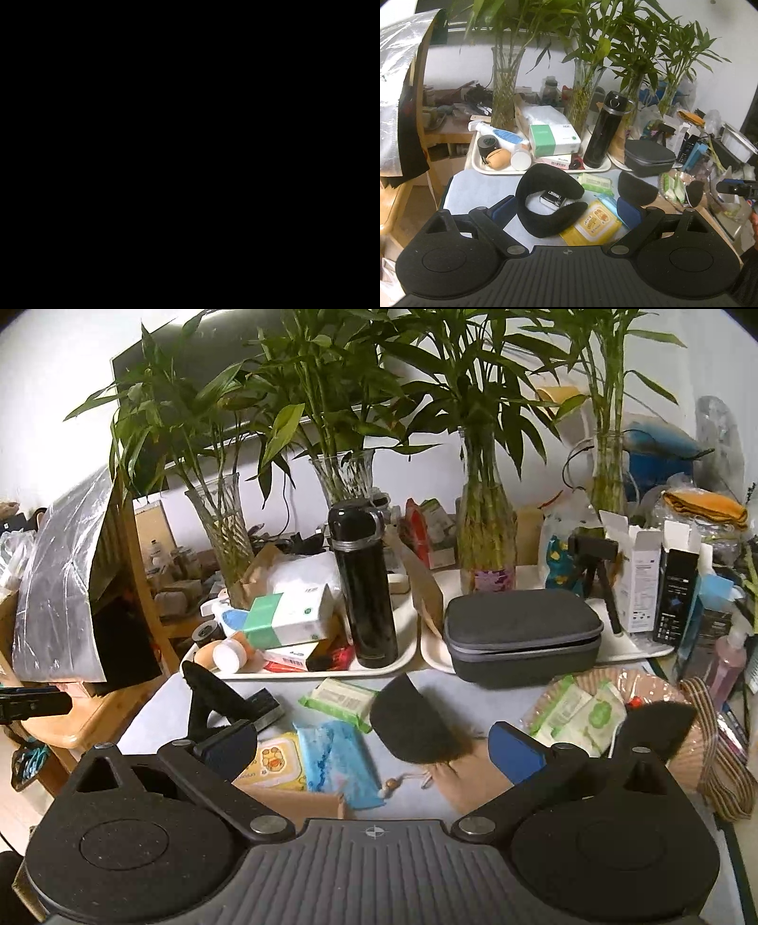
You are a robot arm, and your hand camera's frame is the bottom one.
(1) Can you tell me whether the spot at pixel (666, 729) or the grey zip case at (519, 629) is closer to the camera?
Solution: the spot at pixel (666, 729)
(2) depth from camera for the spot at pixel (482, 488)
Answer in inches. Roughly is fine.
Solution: 21 in
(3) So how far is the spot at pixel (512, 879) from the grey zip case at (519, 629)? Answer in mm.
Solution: 411 mm
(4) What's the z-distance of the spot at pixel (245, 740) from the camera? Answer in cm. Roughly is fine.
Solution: 11 cm
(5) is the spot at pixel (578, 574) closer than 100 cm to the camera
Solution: yep
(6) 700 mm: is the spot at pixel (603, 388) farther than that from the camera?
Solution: nope
